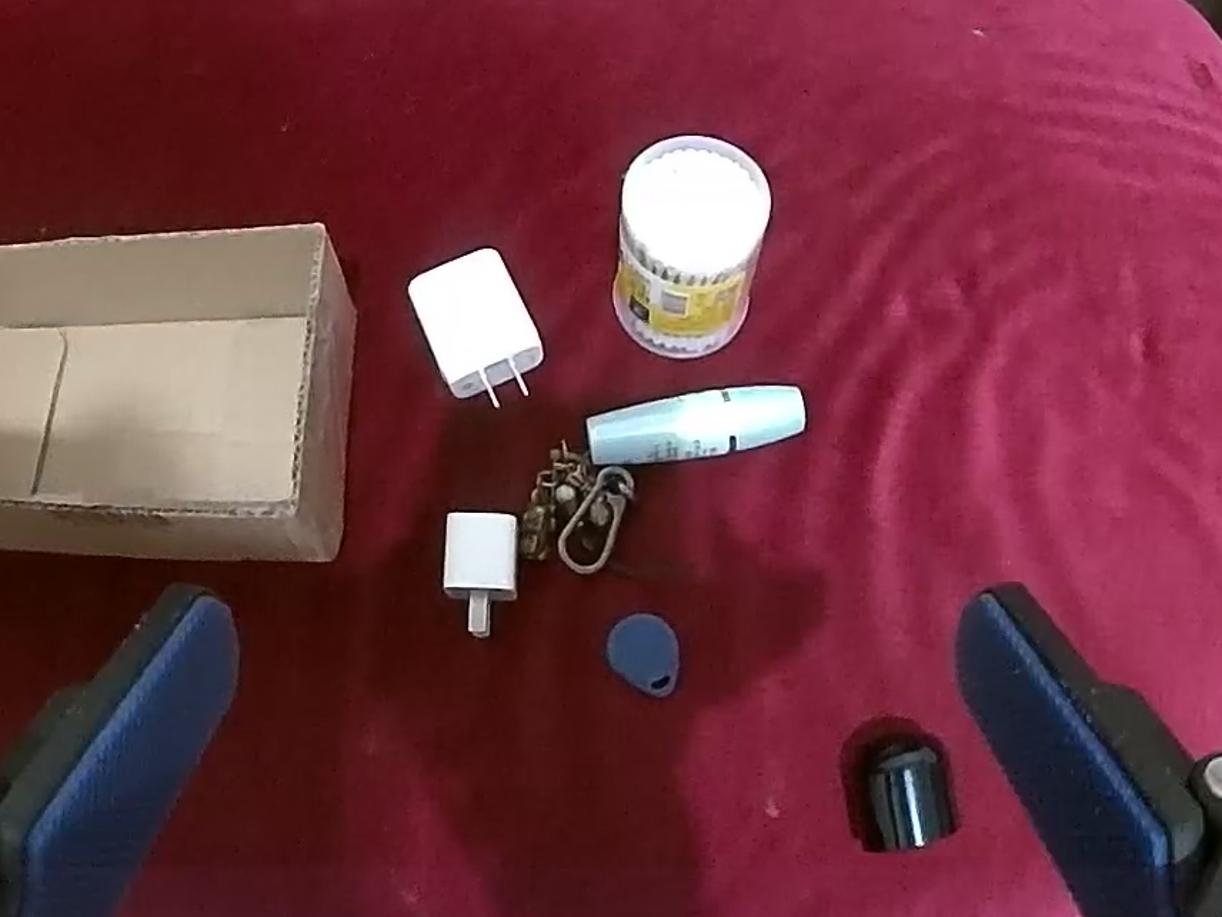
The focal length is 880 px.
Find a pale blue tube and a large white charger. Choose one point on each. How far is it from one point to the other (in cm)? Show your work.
Pale blue tube: at (694, 423), depth ≈ 33.7 cm
Large white charger: at (477, 323), depth ≈ 35.3 cm
Offset across the image ≈ 9.5 cm
Depth offset = 35.3 - 33.7 = 1.6 cm
Straight-line distance = sqrt(offset across the image^2 + depth offset^2) = sqrt(9.5^2 + 1.6^2) = 9.6 cm
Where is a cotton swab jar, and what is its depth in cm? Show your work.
Pixel: (694, 242)
Edges: (618, 241), (760, 254)
Span in pixels = sqrt((760 - 618)^2 + (254 - 241)^2) = 143 px
True span ≈ 5.2 cm
Depth = focal length * true span / span in pixels = 880 * 5.2 / 143 = 32.0 cm
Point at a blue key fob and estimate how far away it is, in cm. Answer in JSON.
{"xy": [644, 652], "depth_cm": 31.2}
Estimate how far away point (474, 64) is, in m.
0.447
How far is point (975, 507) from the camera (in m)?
0.345
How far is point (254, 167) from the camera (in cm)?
41.5
